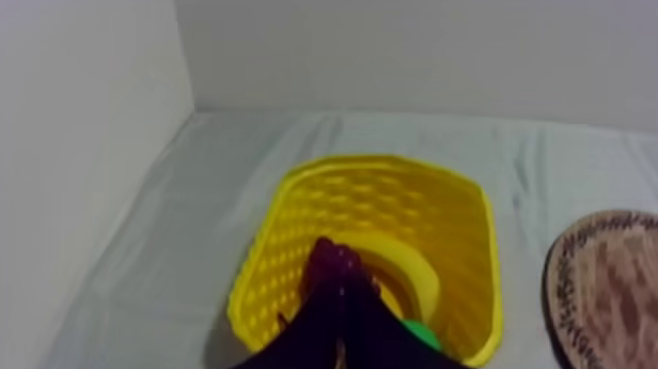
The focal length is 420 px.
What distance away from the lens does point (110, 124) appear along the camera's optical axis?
491 millimetres

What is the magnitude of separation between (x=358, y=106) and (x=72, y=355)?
57.1cm

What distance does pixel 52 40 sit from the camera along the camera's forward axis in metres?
0.361

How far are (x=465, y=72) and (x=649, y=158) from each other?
0.372 metres

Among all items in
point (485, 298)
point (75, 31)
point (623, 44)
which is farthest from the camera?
point (623, 44)

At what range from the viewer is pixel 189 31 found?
0.649 metres

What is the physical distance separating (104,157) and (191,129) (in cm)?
22.3

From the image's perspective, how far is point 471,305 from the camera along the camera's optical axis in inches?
12.95

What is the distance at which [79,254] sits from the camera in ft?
1.426

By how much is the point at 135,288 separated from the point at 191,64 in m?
0.420

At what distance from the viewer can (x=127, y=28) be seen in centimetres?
50.1

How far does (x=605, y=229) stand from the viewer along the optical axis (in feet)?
1.448

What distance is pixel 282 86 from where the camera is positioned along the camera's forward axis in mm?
695

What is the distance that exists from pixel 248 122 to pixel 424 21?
0.336 m

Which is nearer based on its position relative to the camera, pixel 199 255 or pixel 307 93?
pixel 199 255

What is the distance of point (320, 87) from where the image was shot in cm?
68.7

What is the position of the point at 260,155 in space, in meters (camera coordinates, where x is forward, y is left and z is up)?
(0.615, 0.103, 0.043)

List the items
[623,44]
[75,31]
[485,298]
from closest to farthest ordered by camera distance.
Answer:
[485,298]
[75,31]
[623,44]

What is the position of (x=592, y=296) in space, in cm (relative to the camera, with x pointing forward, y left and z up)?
(37.3, -28.8, -12.1)

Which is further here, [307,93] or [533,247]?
[307,93]

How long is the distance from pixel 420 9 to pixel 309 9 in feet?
0.564

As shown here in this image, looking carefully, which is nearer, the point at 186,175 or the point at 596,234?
the point at 596,234

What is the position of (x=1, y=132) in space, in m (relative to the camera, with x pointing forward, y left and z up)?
(0.306, 0.317, 0.052)
